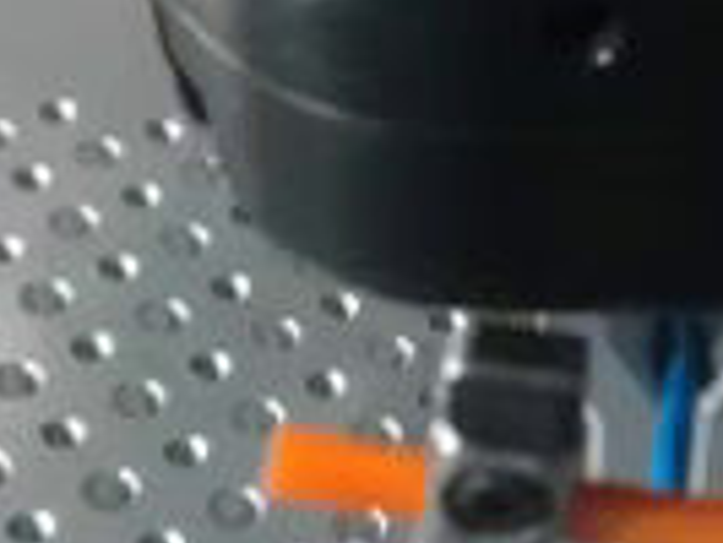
what is distance of the surface at (171,133) to the camera
Around 33.5 cm.
Let me know the depth of the surface at (127,301).
Looks like 29.8 cm.
checking depth order, the surface at (100,339) or the surface at (513,409) nearer the camera?
It looks like the surface at (513,409) is nearer.
Work out how far the surface at (241,513) is from the camera's viewpoint.
26.9 cm from the camera.
